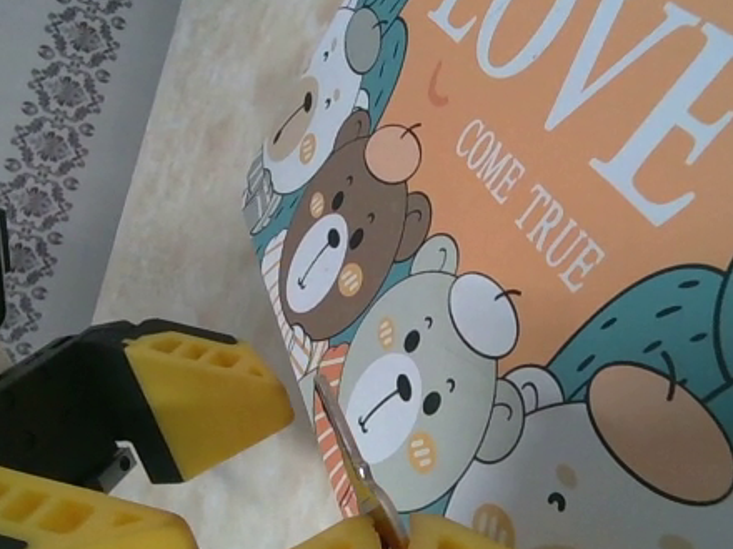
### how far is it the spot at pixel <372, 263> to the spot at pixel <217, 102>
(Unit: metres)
0.396 metres

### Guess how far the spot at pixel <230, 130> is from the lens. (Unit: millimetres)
458 millimetres

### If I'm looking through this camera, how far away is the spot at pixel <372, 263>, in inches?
5.5 inches

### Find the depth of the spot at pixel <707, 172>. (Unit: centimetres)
8.3 centimetres

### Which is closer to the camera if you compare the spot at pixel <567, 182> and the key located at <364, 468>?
the spot at pixel <567, 182>

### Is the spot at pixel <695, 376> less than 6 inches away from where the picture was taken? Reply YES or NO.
YES

